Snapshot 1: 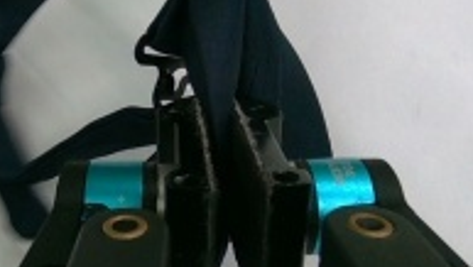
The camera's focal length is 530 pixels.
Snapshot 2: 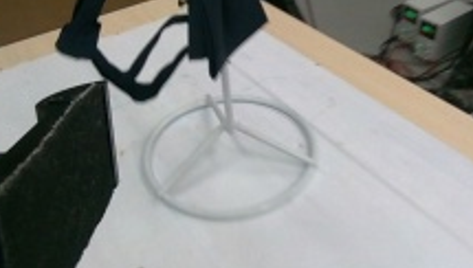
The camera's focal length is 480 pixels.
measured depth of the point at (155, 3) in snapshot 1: 0.17 m
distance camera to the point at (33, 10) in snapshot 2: 1.90 m
